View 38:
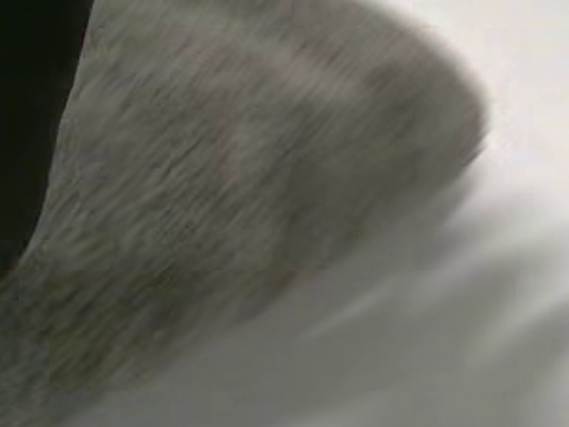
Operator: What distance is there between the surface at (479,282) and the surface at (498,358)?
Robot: About 32 mm.
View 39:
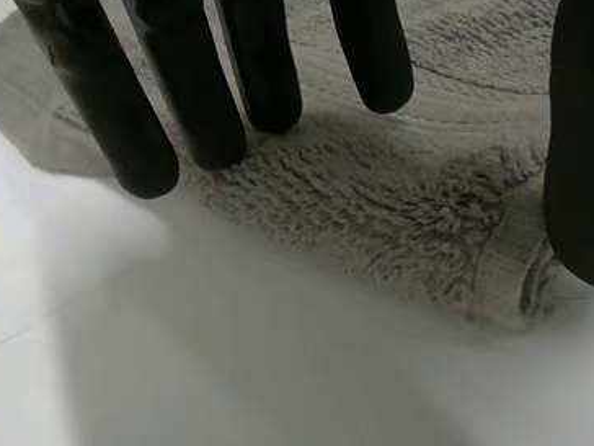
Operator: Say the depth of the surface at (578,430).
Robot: 108 mm, roughly.
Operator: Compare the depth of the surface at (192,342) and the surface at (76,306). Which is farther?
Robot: I'd go with the surface at (76,306).
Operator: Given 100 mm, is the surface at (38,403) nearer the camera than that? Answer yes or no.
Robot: No.
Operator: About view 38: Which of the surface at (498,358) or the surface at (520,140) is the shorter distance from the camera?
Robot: The closer one is the surface at (498,358).
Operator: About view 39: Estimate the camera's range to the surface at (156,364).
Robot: The camera is 153 mm from the surface at (156,364).
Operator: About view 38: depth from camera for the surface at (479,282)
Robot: The depth is 237 mm.
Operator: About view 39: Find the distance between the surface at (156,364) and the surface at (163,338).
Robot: About 7 mm.
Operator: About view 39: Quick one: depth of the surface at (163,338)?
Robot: Maybe 158 mm.
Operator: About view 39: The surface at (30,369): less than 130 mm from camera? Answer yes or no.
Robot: No.
